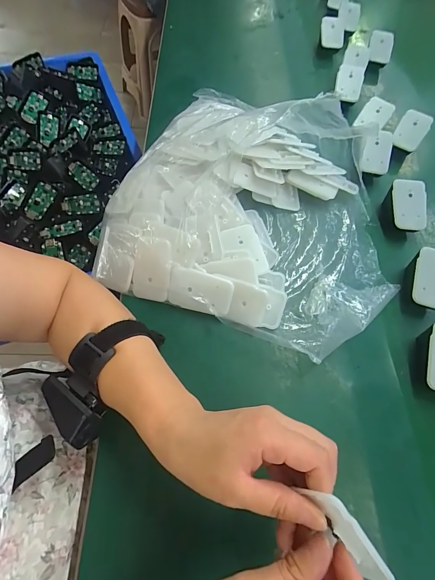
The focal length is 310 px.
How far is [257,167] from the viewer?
395 millimetres

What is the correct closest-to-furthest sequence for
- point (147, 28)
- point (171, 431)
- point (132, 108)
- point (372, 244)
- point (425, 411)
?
point (171, 431), point (425, 411), point (372, 244), point (147, 28), point (132, 108)

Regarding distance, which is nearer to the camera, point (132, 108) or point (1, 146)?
point (1, 146)

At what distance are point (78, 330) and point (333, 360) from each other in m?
0.252

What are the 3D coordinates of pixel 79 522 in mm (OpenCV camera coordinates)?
(-131, 219, 291)

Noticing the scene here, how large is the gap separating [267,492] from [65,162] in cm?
59.3

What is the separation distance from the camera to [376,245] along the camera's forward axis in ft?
1.312

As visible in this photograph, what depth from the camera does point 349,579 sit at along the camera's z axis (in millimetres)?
171

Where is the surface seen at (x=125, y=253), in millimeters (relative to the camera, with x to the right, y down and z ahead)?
(-104, -42, 349)

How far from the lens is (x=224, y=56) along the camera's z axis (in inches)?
24.31

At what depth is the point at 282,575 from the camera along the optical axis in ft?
0.593

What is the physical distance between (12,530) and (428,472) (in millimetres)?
365

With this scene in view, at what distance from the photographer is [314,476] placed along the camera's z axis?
186mm

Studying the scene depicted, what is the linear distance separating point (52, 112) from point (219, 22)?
0.373 metres

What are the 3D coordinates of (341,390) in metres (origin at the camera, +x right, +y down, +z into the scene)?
(0.125, 0.101, 0.311)

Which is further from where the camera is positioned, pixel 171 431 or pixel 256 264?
pixel 256 264

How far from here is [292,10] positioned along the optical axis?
0.617 metres

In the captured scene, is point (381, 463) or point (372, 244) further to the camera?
point (372, 244)

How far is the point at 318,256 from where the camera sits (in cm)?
37.9

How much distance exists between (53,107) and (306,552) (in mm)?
785

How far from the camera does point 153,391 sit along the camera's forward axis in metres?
0.239

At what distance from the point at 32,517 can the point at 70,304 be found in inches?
7.17

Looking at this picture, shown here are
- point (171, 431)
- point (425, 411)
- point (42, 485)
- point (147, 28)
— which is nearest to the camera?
point (171, 431)
